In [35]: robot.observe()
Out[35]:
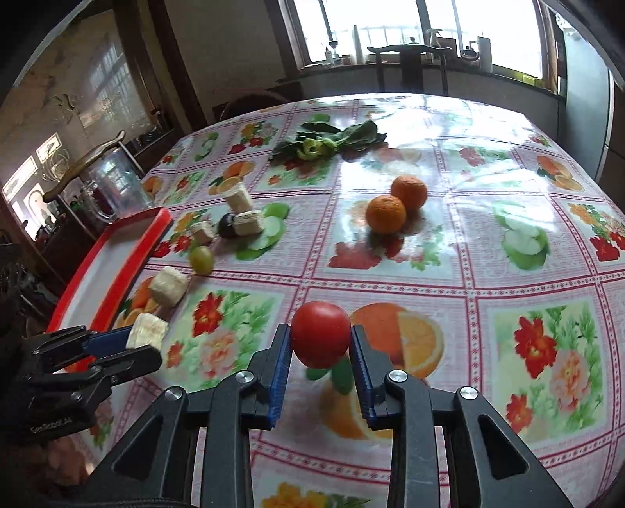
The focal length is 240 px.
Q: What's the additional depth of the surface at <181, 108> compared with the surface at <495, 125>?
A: Roughly 1.012m.
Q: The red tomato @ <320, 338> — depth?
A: Roughly 0.106m.
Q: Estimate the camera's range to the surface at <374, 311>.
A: Roughly 0.156m.
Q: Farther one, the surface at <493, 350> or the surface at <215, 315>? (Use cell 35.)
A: The surface at <215, 315>.
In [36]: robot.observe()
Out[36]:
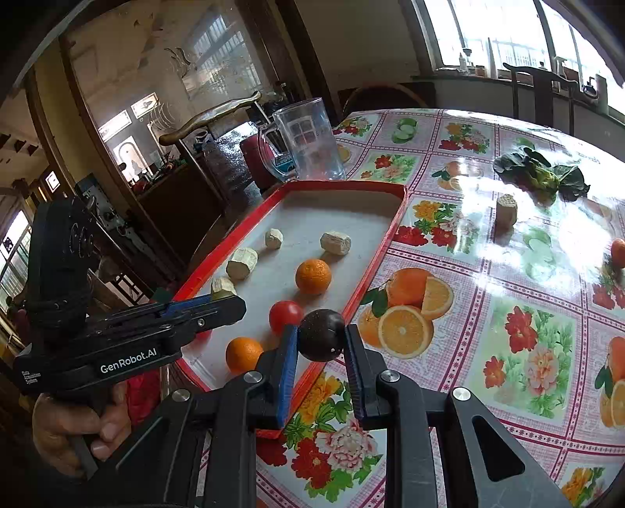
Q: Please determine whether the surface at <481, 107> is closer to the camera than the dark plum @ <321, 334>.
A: No.
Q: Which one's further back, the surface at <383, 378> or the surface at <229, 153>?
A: The surface at <229, 153>.
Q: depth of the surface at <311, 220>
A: Roughly 0.327m.
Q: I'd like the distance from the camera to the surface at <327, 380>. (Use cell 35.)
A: Roughly 0.133m.
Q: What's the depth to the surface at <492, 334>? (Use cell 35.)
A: Roughly 0.121m.
